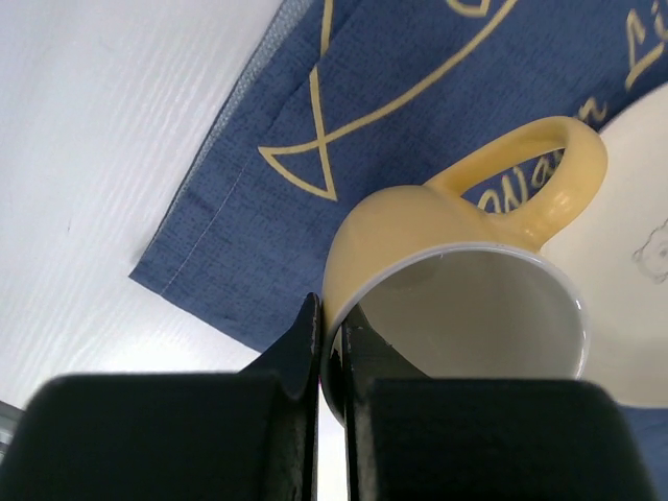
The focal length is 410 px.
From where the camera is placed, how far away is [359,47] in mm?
195

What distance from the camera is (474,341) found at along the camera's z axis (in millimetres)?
163

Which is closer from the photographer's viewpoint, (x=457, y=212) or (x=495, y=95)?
(x=457, y=212)

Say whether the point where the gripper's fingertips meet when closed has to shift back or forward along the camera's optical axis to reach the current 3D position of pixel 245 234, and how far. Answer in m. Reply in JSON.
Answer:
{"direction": "forward", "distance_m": 0.077}

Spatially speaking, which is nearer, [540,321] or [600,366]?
[540,321]

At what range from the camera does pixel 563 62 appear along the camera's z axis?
0.20 metres

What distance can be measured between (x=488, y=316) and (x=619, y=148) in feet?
0.43

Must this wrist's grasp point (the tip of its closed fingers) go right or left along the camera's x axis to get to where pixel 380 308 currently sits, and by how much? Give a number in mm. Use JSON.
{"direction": "right", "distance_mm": 21}

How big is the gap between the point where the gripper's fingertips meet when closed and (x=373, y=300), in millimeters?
39

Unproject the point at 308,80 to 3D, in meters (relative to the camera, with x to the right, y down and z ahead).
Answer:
(-0.014, -0.085, 0.201)

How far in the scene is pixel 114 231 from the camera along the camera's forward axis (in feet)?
0.75

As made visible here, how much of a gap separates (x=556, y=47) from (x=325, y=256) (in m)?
0.16

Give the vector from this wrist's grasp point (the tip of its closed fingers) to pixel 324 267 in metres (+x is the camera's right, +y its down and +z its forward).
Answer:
(-0.006, -0.010, 0.085)

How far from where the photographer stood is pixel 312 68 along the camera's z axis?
0.20 meters

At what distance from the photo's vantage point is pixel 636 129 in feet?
0.69

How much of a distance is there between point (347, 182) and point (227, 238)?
7.3 cm

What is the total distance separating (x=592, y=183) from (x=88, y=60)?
22.3 cm

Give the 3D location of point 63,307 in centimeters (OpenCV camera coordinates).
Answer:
(-16.4, 3.2, 24.2)

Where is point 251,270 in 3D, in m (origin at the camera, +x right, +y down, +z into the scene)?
(-0.049, 0.010, 0.233)

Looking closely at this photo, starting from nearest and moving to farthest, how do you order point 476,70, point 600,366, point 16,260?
1. point 476,70
2. point 16,260
3. point 600,366

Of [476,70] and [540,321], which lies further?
[476,70]

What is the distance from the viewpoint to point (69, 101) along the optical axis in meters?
0.20

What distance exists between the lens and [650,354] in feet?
0.86

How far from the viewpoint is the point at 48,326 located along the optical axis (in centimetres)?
24.6

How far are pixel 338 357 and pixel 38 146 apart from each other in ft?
0.70

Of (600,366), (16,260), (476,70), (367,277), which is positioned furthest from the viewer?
(600,366)

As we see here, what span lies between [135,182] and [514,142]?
0.19 metres
